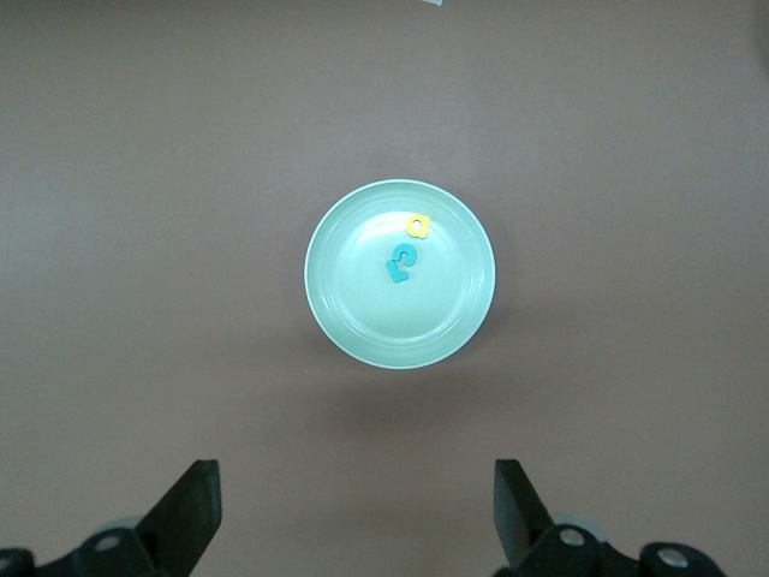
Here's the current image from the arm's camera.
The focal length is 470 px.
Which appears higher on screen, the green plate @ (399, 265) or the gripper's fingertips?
the green plate @ (399, 265)
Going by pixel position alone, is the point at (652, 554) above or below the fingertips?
below
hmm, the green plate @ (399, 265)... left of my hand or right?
right
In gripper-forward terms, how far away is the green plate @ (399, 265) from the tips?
about 0.344 metres
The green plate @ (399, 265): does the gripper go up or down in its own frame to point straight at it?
up
